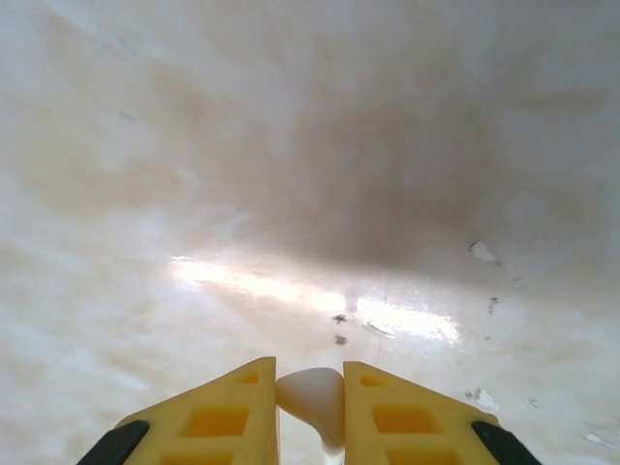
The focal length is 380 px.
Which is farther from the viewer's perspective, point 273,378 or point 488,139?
point 488,139

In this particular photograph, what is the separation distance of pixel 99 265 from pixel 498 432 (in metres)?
0.14

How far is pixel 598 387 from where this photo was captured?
124 millimetres

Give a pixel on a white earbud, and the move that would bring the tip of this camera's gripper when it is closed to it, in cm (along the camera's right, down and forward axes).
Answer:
(312, 405), offset (0.0, 0.4, -0.4)

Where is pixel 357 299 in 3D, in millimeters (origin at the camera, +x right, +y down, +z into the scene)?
(16, 21, 128)

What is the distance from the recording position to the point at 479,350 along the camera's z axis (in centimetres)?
12.7

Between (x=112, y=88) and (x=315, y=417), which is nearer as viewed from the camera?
(x=315, y=417)

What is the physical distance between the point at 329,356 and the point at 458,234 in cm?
6.2

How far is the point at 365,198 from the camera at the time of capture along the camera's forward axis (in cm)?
11.8

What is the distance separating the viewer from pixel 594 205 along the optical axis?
10.8cm

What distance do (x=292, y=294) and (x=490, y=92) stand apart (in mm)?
86

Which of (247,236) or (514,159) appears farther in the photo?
(247,236)

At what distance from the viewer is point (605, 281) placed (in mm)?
113

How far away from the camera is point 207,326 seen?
141 millimetres

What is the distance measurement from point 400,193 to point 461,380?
6.9cm

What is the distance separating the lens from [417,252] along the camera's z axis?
120 mm

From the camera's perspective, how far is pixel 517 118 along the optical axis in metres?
0.10

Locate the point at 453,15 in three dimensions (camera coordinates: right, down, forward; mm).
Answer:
(38, -58, 99)
